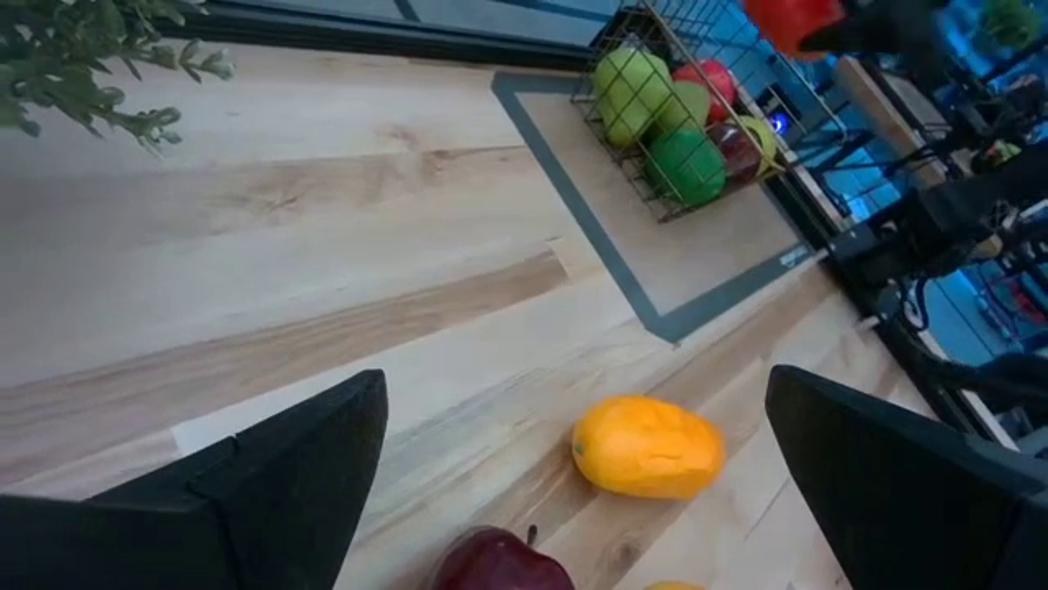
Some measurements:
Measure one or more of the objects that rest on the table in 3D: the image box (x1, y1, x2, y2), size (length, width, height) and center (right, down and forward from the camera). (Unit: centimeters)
- yellow fruit: [571, 395, 725, 498], [9.4, 5.3, 5.1], [6.9, 9.9, 32.4] cm

